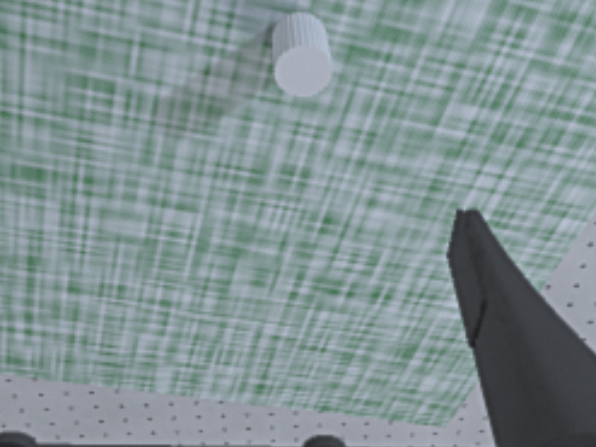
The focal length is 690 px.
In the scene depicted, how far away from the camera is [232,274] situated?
0.907 feet

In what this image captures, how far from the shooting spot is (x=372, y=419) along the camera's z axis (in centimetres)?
35.1

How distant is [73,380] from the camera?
317mm

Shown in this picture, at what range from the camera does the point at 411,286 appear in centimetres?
28.6

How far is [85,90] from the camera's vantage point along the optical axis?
21.7cm

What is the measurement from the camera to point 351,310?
29.4 centimetres

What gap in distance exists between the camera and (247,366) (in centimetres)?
31.6

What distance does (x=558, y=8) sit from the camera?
0.678 feet
